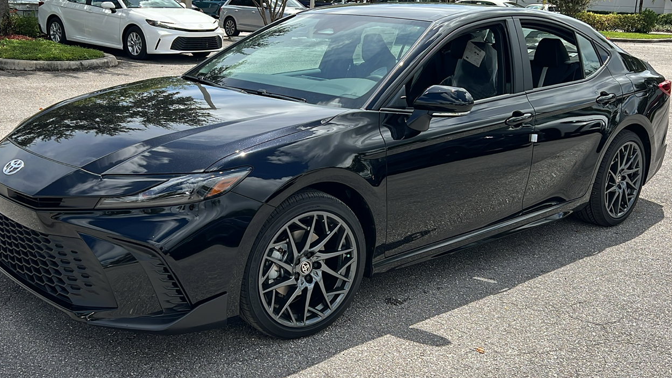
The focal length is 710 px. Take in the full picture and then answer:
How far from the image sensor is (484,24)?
4418 mm

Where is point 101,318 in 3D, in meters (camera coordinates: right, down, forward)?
(-1.01, 0.56, 3.03)

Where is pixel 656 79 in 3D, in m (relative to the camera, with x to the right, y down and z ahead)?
(2.51, -0.86, 5.70)

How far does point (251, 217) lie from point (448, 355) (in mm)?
1202

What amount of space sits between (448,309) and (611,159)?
2034 mm

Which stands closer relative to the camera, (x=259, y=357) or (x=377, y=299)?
(x=259, y=357)

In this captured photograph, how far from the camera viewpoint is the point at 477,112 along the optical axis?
420 cm

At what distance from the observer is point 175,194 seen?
9.81ft

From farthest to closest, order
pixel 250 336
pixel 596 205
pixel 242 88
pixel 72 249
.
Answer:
1. pixel 596 205
2. pixel 242 88
3. pixel 250 336
4. pixel 72 249

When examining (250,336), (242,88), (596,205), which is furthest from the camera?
(596,205)

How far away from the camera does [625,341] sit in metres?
3.80

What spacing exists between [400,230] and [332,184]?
0.56 metres

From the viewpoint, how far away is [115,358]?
3.23 m

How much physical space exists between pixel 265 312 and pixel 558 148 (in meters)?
2.38

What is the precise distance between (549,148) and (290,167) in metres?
2.06

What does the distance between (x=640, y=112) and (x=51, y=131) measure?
4144 mm

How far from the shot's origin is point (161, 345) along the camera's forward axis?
3388 mm

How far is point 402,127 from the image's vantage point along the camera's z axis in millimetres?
3788

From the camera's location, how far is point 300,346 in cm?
348

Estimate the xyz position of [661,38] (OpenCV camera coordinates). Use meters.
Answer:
(13.89, -6.42, 31.06)

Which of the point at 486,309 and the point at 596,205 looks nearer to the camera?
the point at 486,309

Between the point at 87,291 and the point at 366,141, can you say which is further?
the point at 366,141

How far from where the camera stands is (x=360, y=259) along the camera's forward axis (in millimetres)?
3694
